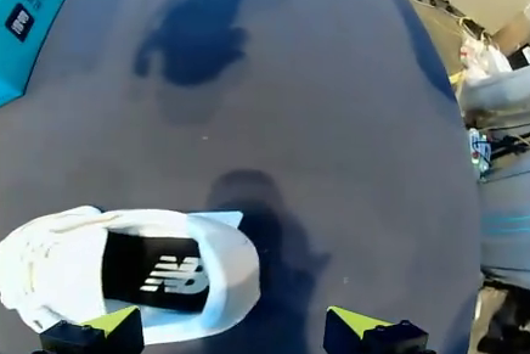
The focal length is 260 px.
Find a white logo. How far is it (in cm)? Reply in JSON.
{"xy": [184, 277], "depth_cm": 18.9}
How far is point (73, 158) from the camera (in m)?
0.245
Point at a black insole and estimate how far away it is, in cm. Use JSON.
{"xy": [146, 271], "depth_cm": 19.1}
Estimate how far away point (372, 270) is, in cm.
23.1
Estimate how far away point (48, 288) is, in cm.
14.7
